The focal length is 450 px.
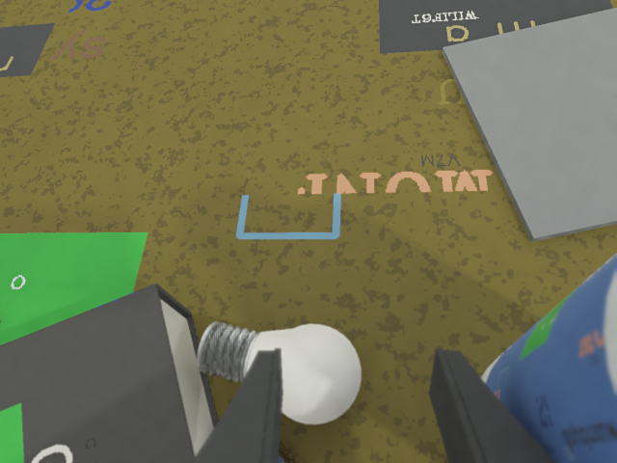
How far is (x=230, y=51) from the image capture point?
232 mm

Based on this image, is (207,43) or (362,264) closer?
(362,264)

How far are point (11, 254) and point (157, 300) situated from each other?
0.321 feet

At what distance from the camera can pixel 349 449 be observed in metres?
0.140

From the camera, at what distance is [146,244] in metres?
0.184

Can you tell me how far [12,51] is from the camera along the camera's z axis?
0.842 feet

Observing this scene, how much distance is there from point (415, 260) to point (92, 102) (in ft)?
0.591

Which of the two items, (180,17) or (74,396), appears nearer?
(74,396)

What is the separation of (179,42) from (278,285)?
0.503 ft

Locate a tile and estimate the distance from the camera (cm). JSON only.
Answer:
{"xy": [549, 118], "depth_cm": 18.4}

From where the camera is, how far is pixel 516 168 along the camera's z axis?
0.573 ft

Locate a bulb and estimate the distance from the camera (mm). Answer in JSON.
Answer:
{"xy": [306, 361], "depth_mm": 125}

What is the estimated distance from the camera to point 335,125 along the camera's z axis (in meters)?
0.200

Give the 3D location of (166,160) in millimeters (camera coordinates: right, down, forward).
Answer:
(-65, -32, 204)

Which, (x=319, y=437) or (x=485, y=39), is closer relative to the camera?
(x=319, y=437)

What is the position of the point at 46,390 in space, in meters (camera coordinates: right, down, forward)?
(-0.075, 0.046, 0.128)

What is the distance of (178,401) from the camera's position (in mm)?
122

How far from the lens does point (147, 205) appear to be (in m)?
0.193

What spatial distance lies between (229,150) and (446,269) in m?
0.107
